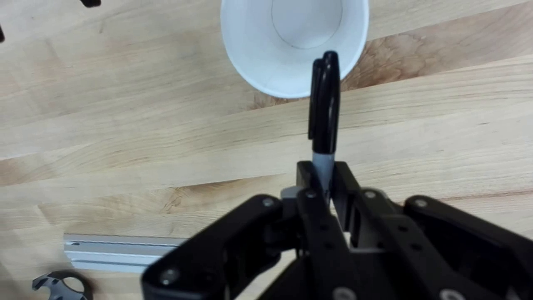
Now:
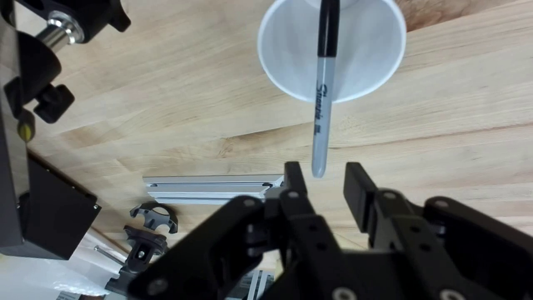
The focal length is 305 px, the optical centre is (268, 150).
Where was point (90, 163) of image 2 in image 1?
[3, 210]
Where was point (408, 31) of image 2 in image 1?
[371, 85]
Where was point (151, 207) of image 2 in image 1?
[63, 276]
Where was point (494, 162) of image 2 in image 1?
hidden
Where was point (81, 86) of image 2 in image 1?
[24, 108]
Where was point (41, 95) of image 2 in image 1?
moved
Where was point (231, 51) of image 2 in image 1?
[200, 86]
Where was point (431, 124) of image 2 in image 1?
[391, 188]
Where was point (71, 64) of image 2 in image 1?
[20, 81]
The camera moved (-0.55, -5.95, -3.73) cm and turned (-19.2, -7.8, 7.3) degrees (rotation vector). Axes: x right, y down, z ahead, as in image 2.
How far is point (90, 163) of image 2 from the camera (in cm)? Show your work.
Same point in image 1: (3, 210)
Lens distortion: small
Without the rotation = (3, 210) rotated by (19.2, 7.8, -7.3) degrees = (76, 133)
Parallax in y = 133 - 163 = -30 px
Pixels from centre = 133 - 150 = -17 px
Depth = (focal length × move down - pixels from centre × move ahead) / parallax = (305 × (-5.95) - (-17) × (-3.73)) / (-30) = (-1814.75 - 63.41) / (-30) = -1878.16 / (-30) = 62.6 cm
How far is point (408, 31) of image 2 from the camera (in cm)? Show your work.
Same point in image 1: (371, 85)
Lens distortion: small
Without the rotation = (371, 85) rotated by (19.2, 7.8, -7.3) degrees = (422, -63)
Parallax in y = -63 - 31 = -94 px
Pixels from centre = -63 - 150 = -213 px
Depth = (focal length × move down - pixels from centre × move ahead) / parallax = (305 × (-5.95) - (-213) × (-3.73)) / (-94) = (-1814.75 - 794.49) / (-94) = -2609.24 / (-94) = 27.8 cm
